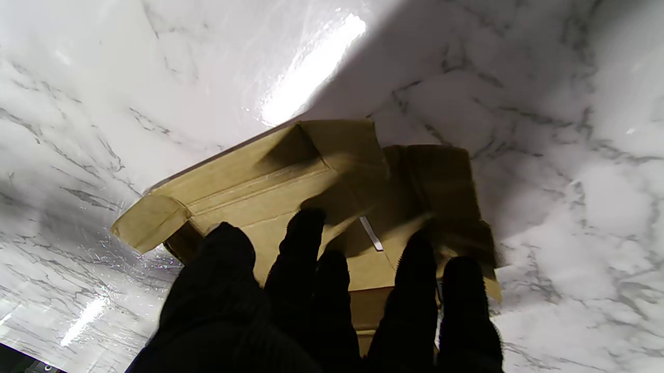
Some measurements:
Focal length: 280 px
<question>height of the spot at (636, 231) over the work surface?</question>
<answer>0.000 m.</answer>
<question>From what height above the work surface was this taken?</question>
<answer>0.116 m.</answer>
